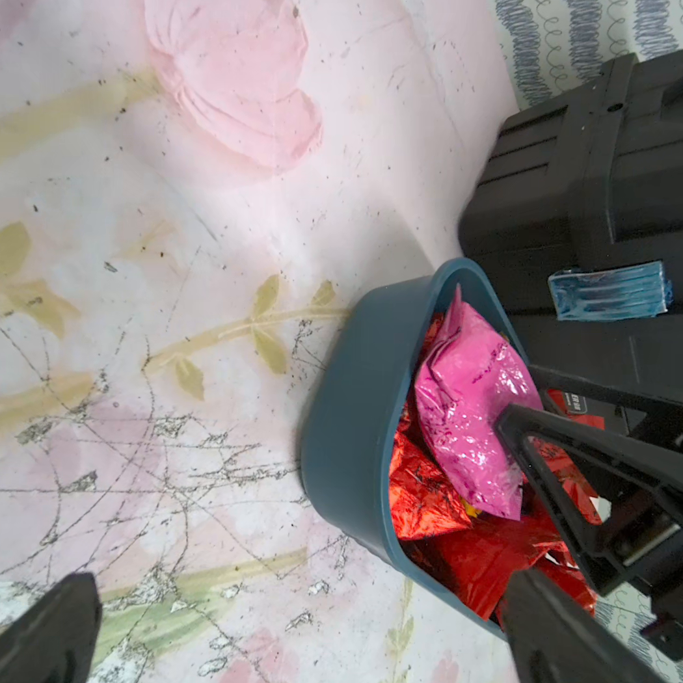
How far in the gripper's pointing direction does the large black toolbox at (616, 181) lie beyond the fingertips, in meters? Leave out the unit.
0.250
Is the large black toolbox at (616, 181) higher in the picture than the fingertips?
yes
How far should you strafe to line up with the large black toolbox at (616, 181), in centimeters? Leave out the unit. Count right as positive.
21.3
